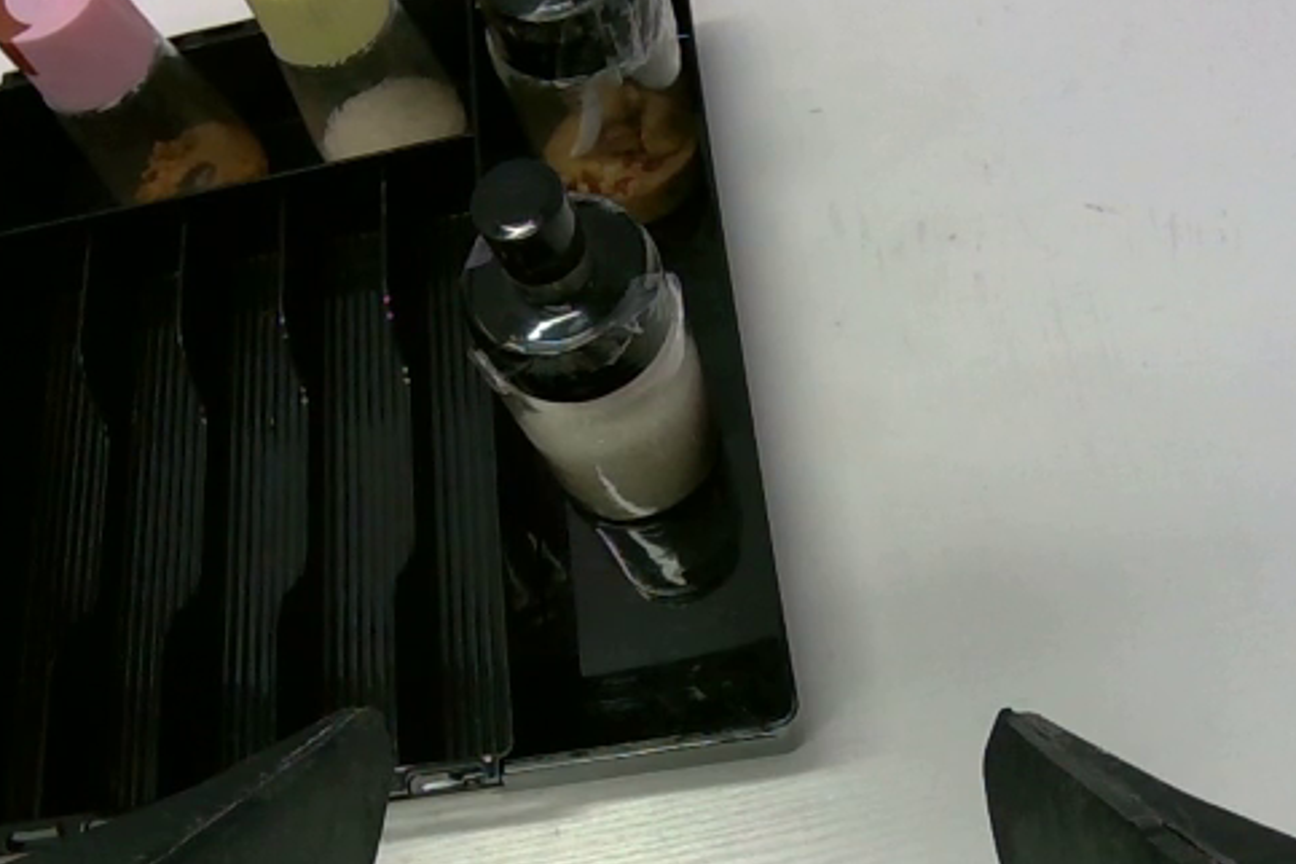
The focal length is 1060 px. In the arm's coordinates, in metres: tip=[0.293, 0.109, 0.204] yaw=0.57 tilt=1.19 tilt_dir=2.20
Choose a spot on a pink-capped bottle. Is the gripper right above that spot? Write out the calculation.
Pink-capped bottle: at (114, 84)
Where the gripper would land: (785, 855)
Error right in the picture ≈ -0.233 m
Error up in the picture ≈ 0.270 m
Picture right, in the arm's axes = (cos(yaw), sin(yaw)) = (cos(0.57), sin(0.57)) = (0.842, 0.540)
Picture up, in the arm's axes = (-sin(yaw), cos(yaw)) = (-0.540, 0.842)
Move = error right * picture right + error up * picture up = -0.233 * (0.842, 0.540) + 0.270 * (-0.540, 0.842) = (-0.342, 0.102) m
New position = tip + move = (0.293, 0.109) + (-0.342, 0.102) = (-0.049, 0.211) m
Length of the move = sqrt((-0.342)^2 + 0.102^2) = 0.357 m
Lined up (within 0.02 m)? 0.357 >= 0.02, so no
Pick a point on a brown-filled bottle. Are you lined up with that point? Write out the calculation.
Brown-filled bottle: at (588, 68)
Where the gripper would land: (785, 855)
Error right in the picture ≈ -0.051 m
Error up in the picture ≈ 0.247 m
Picture right, in the arm's axes = (cos(yaw), sin(yaw)) = (cos(0.57), sin(0.57)) = (0.842, 0.540)
Picture up, in the arm's axes = (-sin(yaw), cos(yaw)) = (-0.540, 0.842)
Move = error right * picture right + error up * picture up = -0.051 * (0.842, 0.540) + 0.247 * (-0.540, 0.842) = (-0.176, 0.180) m
New position = tip + move = (0.293, 0.109) + (-0.176, 0.180) = (0.117, 0.289) m
Length of the move = sqrt((-0.176)^2 + 0.180^2) = 0.252 m
Lined up (within 0.02 m)? 0.252 >= 0.02, so no
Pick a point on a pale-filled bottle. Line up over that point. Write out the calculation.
Pale-filled bottle: at (586, 350)
Where the gripper would land: (785, 855)
Error right in the picture ≈ -0.043 m
Error up in the picture ≈ 0.126 m
Picture right, in the arm's axes = (cos(yaw), sin(yaw)) = (cos(0.57), sin(0.57)) = (0.842, 0.540)
Picture up, in the arm's axes = (-sin(yaw), cos(yaw)) = (-0.540, 0.842)
Move = error right * picture right + error up * picture up = -0.043 * (0.842, 0.540) + 0.126 * (-0.540, 0.842) = (-0.104, 0.083) m
New position = tip + move = (0.293, 0.109) + (-0.104, 0.083) = (0.189, 0.192) m
Length of the move = sqrt((-0.104)^2 + 0.083^2) = 0.133 m
Lined up before the move (within 0.02 m)? 0.133 >= 0.02, so no
